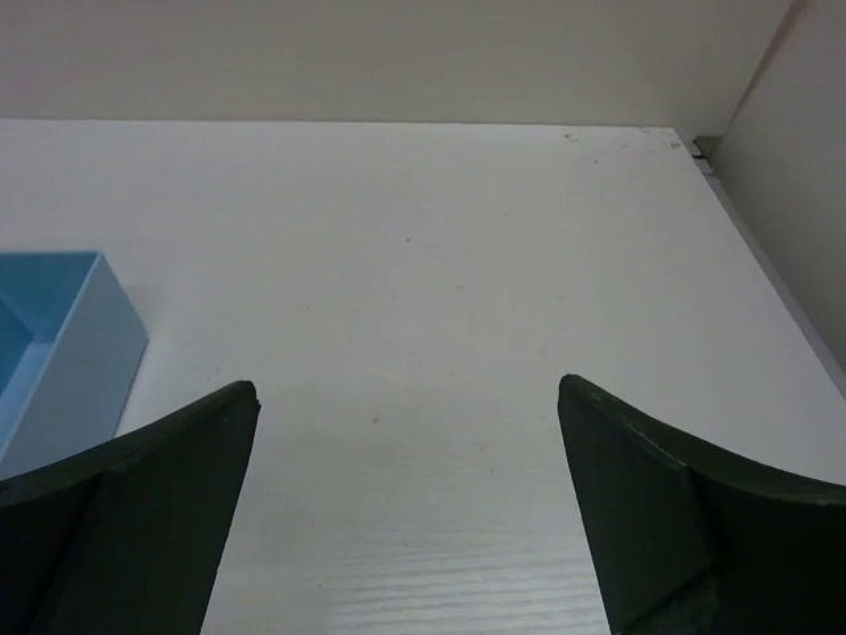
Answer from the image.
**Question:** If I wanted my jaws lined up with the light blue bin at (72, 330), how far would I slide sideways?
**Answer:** The side offset from the fingertips to the light blue bin at (72, 330) works out to 16.2cm to the left.

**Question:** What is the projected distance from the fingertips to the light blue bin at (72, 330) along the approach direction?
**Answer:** In the pointing direction, the distance still to close between the jaws and the light blue bin at (72, 330) is 7.4cm.

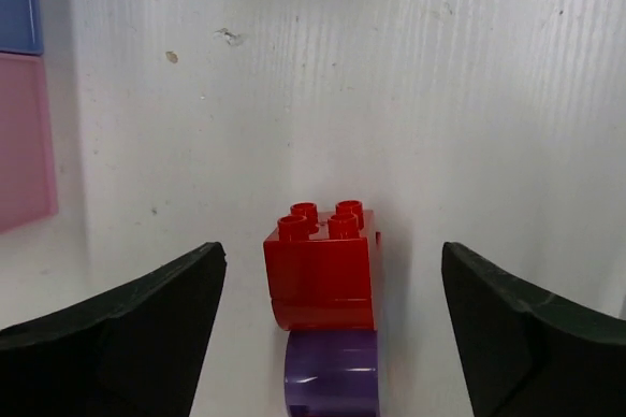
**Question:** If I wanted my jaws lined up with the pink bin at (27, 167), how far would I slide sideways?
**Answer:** The side offset from the fingertips to the pink bin at (27, 167) works out to 13.6cm to the left.

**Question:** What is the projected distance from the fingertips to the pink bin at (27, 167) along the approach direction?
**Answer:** In the pointing direction, the distance still to close between the jaws and the pink bin at (27, 167) is 4.8cm.

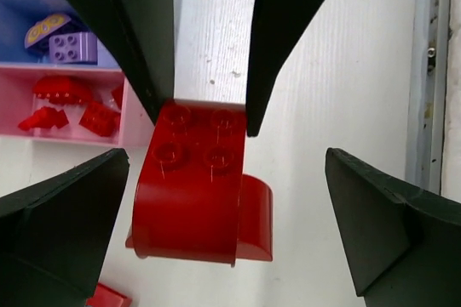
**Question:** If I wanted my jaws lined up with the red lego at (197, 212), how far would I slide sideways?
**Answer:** The side offset from the fingertips to the red lego at (197, 212) works out to 0.6cm to the left.

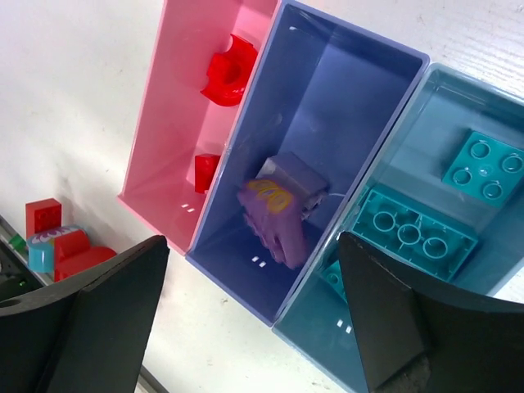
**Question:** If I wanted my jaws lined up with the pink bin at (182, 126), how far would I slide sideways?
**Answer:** The side offset from the fingertips to the pink bin at (182, 126) works out to 5.8cm to the left.

